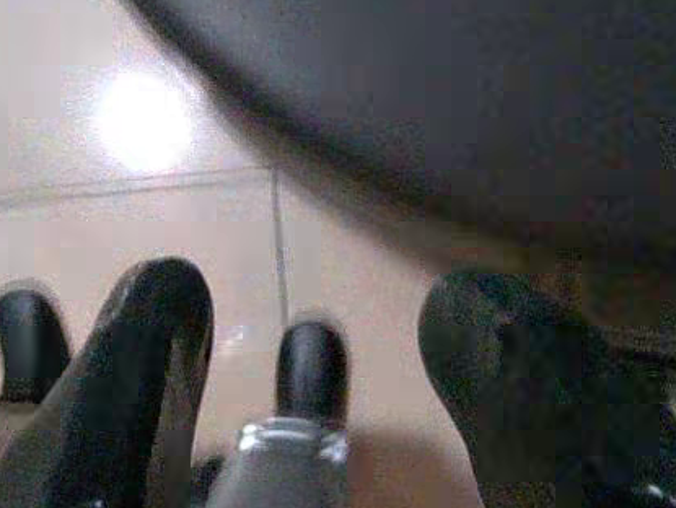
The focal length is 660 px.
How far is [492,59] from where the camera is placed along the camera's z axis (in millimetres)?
254

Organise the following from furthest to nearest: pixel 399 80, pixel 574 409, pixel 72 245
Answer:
pixel 72 245 → pixel 399 80 → pixel 574 409

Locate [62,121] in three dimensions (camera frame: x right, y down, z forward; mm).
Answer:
(-278, -134, 639)

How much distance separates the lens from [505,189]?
25.6 centimetres

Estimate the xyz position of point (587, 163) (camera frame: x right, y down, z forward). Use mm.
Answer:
(92, -34, 255)

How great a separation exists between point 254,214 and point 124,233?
13.2cm

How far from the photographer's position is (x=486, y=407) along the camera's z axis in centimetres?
8.7

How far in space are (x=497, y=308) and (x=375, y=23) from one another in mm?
194

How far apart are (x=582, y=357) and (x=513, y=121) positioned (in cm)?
19.2

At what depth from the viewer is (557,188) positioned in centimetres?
25.6

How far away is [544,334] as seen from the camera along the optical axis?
3.12 inches

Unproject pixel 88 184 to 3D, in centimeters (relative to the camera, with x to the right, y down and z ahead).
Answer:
(-25.0, -6.9, 63.9)

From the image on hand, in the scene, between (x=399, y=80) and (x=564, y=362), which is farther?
(x=399, y=80)

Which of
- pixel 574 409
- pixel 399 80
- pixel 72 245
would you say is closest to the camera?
pixel 574 409

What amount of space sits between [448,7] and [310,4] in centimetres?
5.3

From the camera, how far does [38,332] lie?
0.600 m

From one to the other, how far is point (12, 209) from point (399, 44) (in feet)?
1.706

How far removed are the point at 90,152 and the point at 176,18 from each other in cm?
42.5

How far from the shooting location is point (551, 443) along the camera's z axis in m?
0.072

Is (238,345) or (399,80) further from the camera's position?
(238,345)

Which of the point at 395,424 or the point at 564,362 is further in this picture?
the point at 395,424

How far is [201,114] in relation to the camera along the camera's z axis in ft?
2.114

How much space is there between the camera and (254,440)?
33.2 cm
